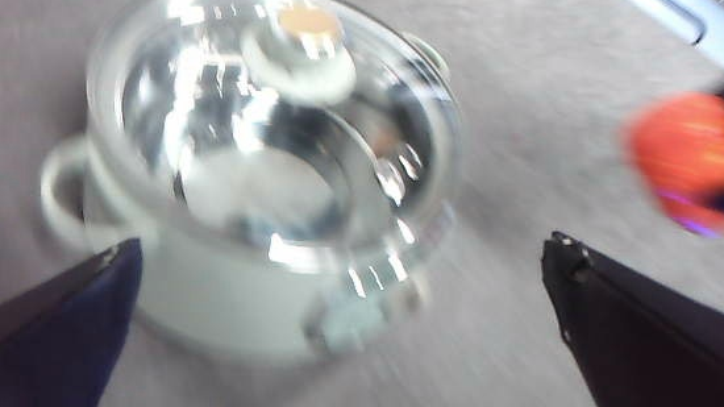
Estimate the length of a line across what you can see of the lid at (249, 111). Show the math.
True size ~ 23.4 cm
Edges: (90, 67), (452, 168)
Size in the image = sqrt((452 - 90)**2 + (168 - 67)**2) = 376 px
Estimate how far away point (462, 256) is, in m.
0.513
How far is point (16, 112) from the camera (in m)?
0.493
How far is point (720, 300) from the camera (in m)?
0.555
